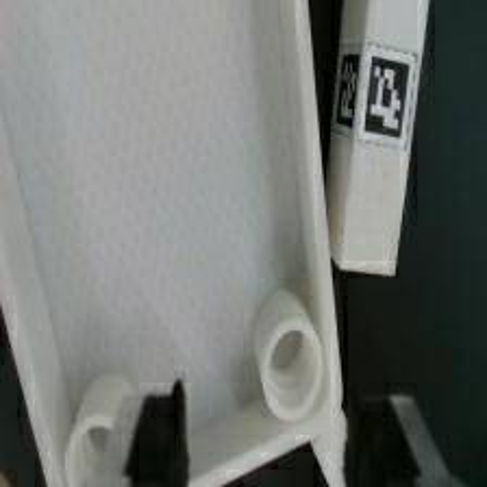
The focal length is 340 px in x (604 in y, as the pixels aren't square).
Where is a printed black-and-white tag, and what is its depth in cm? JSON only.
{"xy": [388, 90], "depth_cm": 17.2}
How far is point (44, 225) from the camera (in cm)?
18.1
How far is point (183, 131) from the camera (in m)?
0.184
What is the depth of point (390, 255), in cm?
19.0
